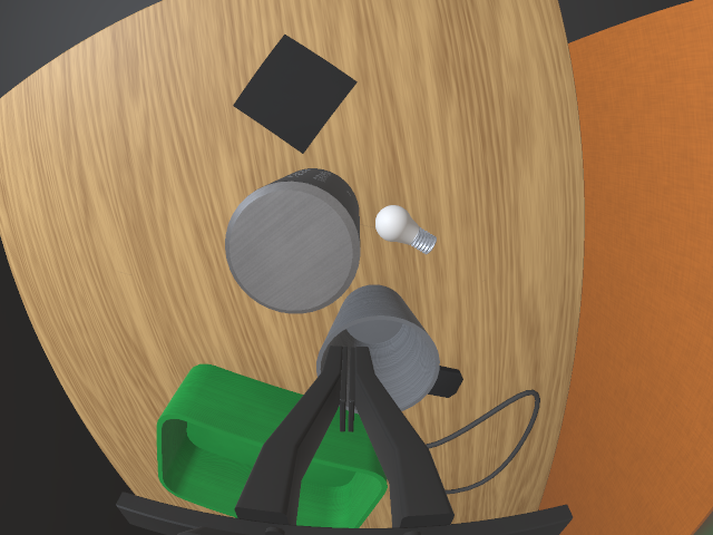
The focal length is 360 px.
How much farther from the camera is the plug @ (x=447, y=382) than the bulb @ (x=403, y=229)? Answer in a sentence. The distance from the camera to the plug @ (x=447, y=382) minus the distance to the bulb @ (x=403, y=229) comes out to 67mm.
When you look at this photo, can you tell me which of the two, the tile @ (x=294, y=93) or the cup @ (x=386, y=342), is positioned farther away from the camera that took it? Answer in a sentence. Of the tile @ (x=294, y=93) and the cup @ (x=386, y=342), the more remote from the camera is the cup.
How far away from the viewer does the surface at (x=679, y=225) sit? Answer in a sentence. The camera sees the surface at (x=679, y=225) at a depth of 421mm.
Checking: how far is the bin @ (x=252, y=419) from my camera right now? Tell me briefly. The camera depth at the bin @ (x=252, y=419) is 294mm.
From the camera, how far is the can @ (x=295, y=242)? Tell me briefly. The camera sees the can @ (x=295, y=242) at a depth of 185mm.
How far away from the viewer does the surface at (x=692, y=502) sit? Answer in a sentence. From the viewpoint of this photo, the surface at (x=692, y=502) is 345mm away.
